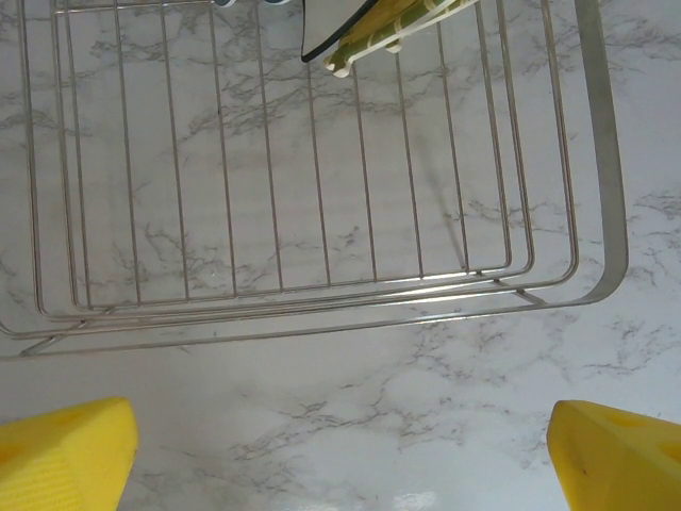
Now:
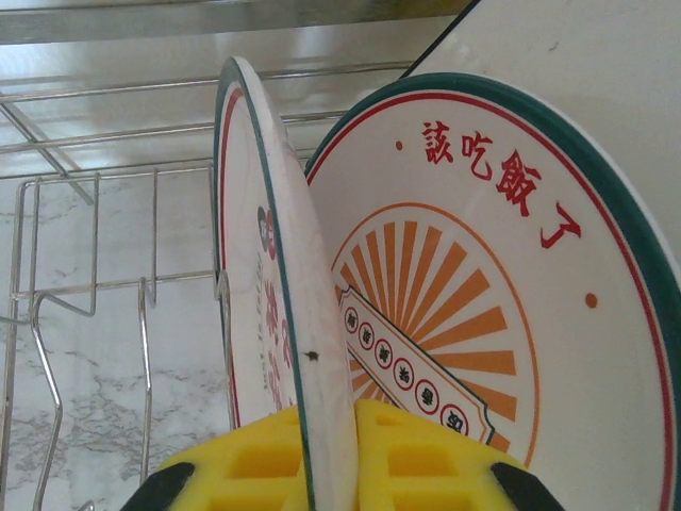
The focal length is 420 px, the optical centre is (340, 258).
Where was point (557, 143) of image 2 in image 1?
out of view
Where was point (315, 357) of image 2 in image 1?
moved
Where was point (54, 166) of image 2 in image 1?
out of view
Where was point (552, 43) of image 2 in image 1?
out of view
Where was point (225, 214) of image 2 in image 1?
out of view
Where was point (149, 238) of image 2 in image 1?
out of view
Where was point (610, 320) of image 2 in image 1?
out of view
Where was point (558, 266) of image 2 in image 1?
out of view
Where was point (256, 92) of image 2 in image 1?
out of view
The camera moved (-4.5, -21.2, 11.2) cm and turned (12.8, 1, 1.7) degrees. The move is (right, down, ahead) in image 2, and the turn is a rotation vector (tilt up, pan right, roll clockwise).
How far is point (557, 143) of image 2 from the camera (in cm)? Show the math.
In image 1: out of view, so can't triangulate
Estimated depth ≈ 9.0 cm
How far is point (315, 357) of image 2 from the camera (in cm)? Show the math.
In image 1: it moved, so can't triangulate
Estimated depth ≈ 6.0 cm
